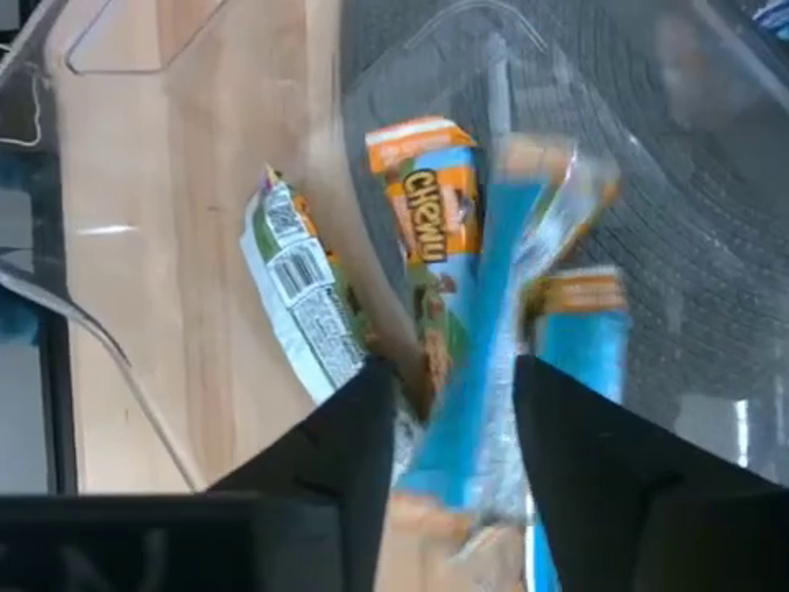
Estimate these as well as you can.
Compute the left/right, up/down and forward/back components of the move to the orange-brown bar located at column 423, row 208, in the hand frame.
left by 8 mm / up by 17 mm / forward by 93 mm
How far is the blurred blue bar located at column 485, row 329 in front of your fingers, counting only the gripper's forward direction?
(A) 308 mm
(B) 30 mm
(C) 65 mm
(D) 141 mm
C
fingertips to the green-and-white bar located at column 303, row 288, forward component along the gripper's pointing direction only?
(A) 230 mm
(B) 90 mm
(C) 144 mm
B
